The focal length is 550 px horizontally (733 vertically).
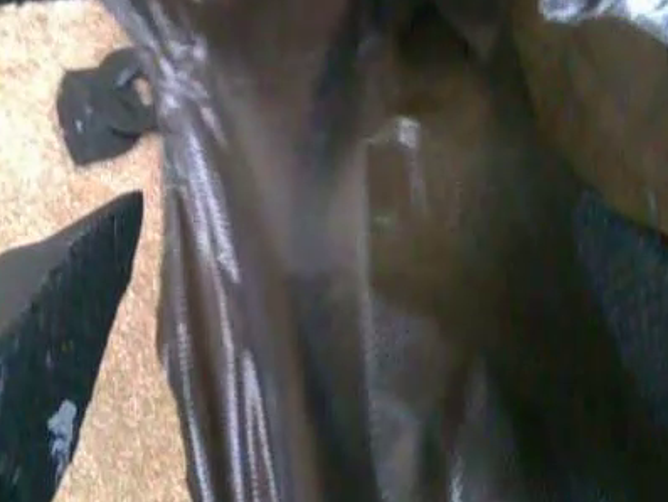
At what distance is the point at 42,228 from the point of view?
385 mm

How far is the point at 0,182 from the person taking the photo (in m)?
0.383

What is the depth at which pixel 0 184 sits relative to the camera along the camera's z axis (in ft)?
1.254

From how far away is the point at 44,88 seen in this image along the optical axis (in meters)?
0.410

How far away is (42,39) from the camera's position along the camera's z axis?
1.370 ft

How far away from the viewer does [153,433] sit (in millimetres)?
363

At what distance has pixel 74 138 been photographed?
0.410 metres

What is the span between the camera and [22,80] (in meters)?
0.405

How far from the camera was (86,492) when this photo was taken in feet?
1.118

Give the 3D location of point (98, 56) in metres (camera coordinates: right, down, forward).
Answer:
(-0.193, -0.119, 0.434)
